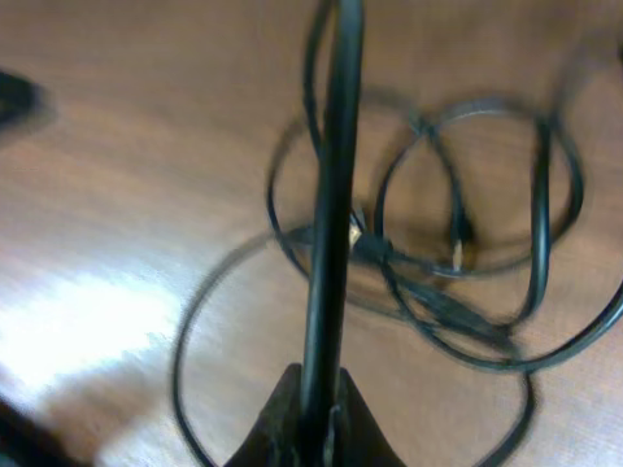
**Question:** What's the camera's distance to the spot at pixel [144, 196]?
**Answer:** 13.3 in

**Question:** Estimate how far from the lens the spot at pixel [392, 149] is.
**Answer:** 10.0 in

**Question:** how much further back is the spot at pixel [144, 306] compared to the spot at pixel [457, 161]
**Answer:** 3.8 in

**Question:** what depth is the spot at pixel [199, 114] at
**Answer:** 12.4 in

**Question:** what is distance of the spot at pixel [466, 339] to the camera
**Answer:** 9.2 in

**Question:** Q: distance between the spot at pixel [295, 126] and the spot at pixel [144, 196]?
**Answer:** 5.5 in

